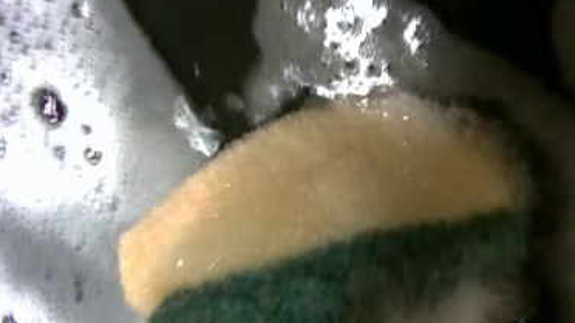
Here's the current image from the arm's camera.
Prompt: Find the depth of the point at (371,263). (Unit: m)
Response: 0.067 m

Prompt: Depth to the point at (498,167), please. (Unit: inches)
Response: 2.9 in

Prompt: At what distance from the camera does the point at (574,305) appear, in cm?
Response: 7.3 cm

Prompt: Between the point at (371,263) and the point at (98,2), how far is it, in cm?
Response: 5.8 cm

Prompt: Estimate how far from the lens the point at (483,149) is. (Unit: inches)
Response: 2.9 in

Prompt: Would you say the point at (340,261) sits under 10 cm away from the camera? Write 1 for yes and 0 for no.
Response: 1

